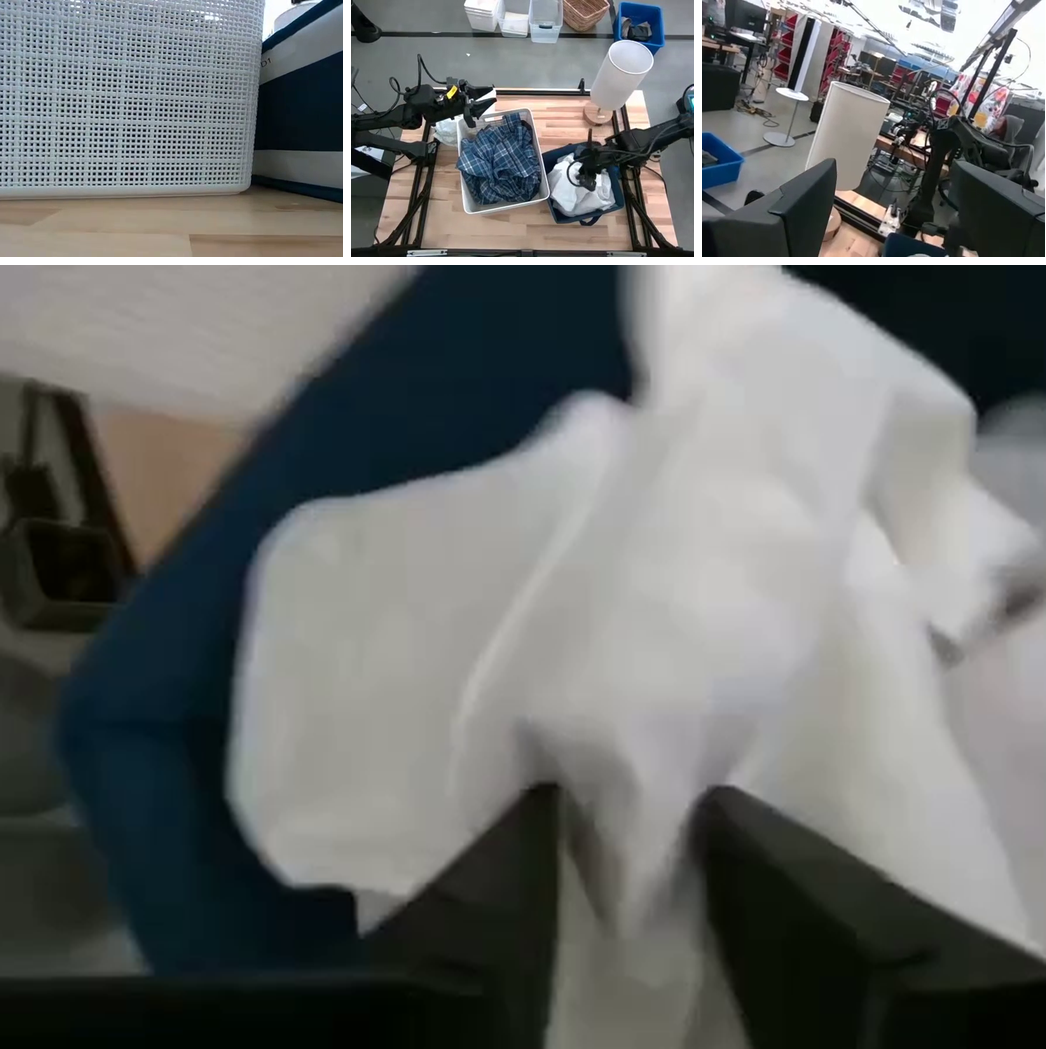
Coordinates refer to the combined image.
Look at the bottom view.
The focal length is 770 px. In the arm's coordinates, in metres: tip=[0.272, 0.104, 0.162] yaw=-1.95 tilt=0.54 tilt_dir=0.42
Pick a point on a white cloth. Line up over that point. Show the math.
White cloth: pixel (626, 860)
Spot straight below the gripper: (638, 819)
Gap right in the image ≈ 0.000 m
Gap up in the image ≈ -0.005 m
Image right, in the arm's axes = (cos(yaw), sin(yaw)) = (cos(-1.95), sin(-1.95)) = (-0.370, -0.929)
Image up, in the arm's axes = (-sin(yaw), cos(yaw)) = (0.929, -0.370)
Move = gap right × image right + gap up × image up = 0.000 × (-0.370, -0.929) + (-0.005) × (0.929, -0.370) = (-0.005, 0.002) m
Target = tip + move = (0.272, 0.104) + (-0.005, 0.002) = (0.267, 0.106) m
Distance to move = √((-0.005)² + 0.002²) = 0.005 m
Already lined up (within 0.02 m)? 0.005 < 0.02, so yes
